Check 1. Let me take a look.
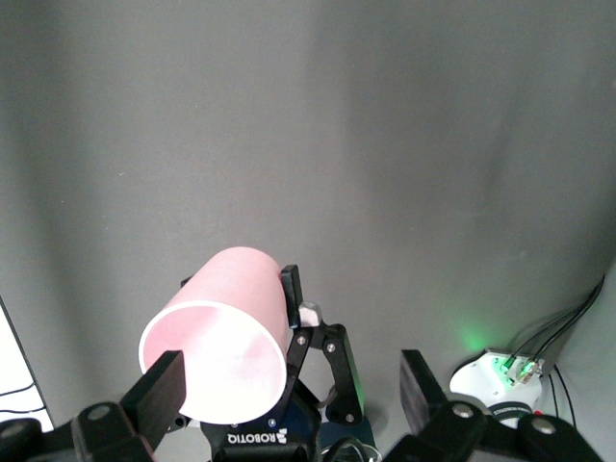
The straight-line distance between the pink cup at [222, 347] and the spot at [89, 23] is 47.7 cm.
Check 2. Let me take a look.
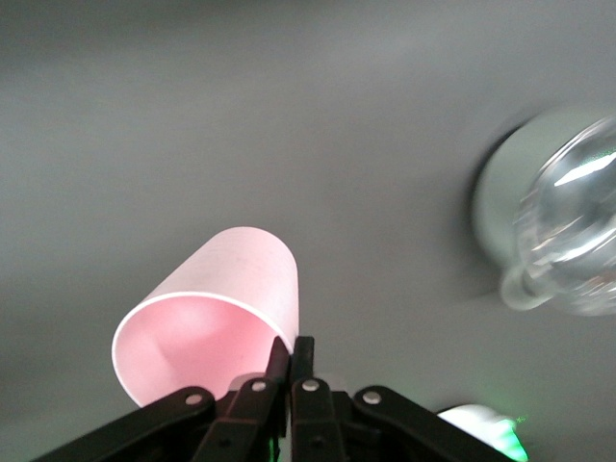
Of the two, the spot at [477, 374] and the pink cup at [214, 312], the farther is the spot at [477, 374].
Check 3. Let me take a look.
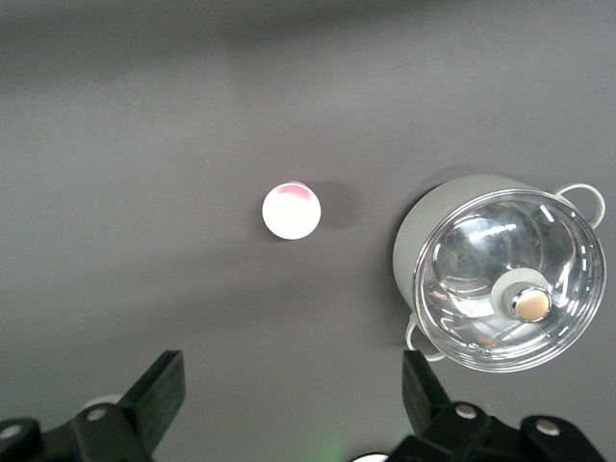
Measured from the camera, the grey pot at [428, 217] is 49.2 cm away.
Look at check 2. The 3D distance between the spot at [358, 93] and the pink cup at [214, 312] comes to 40.7 cm.
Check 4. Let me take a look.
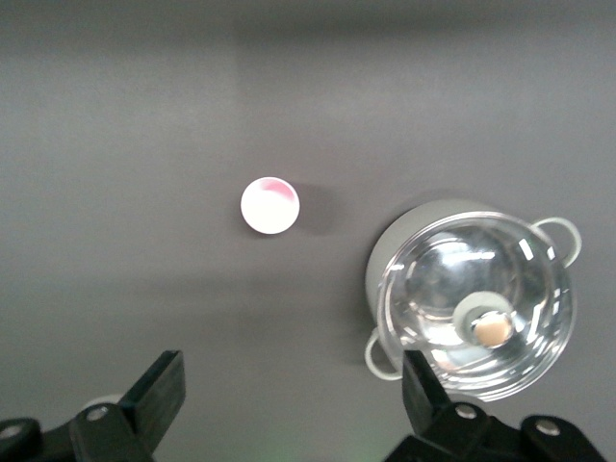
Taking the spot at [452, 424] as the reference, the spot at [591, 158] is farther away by 44.6 cm.
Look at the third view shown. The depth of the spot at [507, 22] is 51.1 cm.
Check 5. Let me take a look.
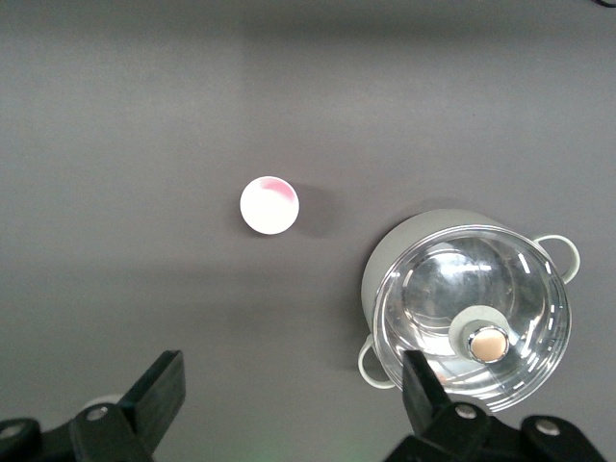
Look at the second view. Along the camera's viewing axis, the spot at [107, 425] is 10.0 cm out.
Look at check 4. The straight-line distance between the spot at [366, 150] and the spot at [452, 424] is 49.4 cm.
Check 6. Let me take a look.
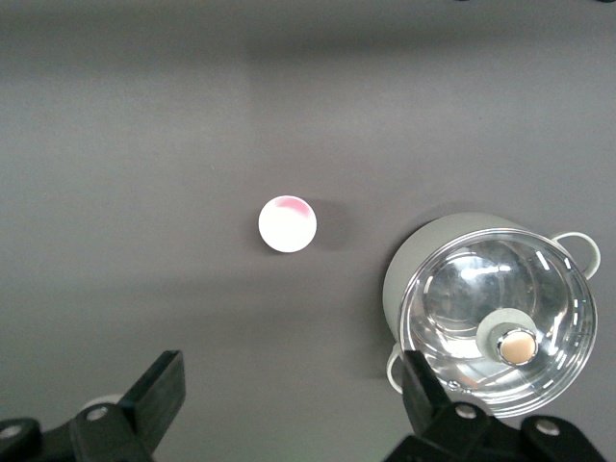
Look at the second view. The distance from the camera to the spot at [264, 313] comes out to 13.1 cm.
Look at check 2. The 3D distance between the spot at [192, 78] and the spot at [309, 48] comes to 16.0 cm.
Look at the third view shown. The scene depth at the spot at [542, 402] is 67.1 cm.
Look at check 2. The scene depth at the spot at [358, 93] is 50.8 cm.
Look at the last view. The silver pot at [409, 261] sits 49.7 cm from the camera.
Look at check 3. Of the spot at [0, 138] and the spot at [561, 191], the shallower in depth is the spot at [561, 191].
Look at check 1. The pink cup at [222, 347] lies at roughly 22.2 cm from the camera.
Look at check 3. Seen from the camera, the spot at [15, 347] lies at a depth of 63.2 cm.
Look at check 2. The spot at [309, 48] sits 48.7 cm from the camera.
